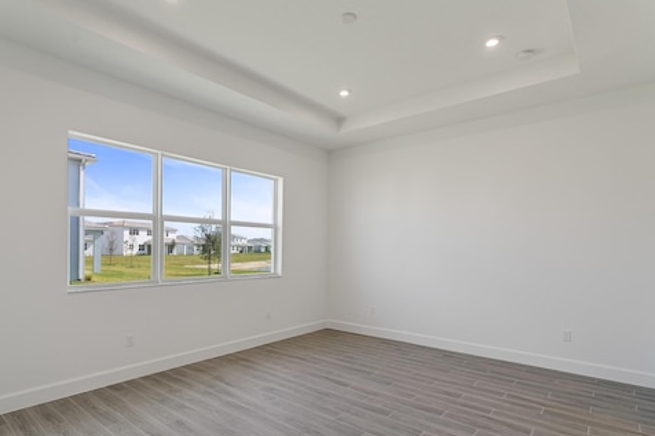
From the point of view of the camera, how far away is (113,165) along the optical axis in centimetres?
366

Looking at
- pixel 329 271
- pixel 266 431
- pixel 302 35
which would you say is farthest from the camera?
pixel 329 271

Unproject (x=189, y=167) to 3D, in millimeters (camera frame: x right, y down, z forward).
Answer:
(-1656, -594, 4393)

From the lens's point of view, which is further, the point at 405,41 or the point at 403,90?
the point at 403,90

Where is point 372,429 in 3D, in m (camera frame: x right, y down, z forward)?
(0.32, 1.57, 2.71)

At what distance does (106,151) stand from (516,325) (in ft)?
16.0

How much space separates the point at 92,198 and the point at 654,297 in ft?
18.0

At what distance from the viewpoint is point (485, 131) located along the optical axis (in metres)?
4.89

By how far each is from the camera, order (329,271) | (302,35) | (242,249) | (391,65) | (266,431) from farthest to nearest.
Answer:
(329,271) → (242,249) → (391,65) → (302,35) → (266,431)

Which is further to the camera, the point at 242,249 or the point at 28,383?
the point at 242,249

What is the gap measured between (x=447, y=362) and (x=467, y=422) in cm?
159

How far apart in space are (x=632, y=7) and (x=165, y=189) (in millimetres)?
4191

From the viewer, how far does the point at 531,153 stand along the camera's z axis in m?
4.58

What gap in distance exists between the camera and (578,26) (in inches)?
119

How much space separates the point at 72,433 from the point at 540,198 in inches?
196

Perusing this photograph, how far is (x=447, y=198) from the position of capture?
5.14 metres

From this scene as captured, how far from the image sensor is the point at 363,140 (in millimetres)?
5853

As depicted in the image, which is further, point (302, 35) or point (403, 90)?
point (403, 90)

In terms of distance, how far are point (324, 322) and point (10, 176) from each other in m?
4.58

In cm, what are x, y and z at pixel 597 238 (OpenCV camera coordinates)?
(279, 23, 415)

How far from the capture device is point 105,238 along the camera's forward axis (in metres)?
3.55

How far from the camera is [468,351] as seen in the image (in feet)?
15.7

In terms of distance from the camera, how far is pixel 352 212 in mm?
6034
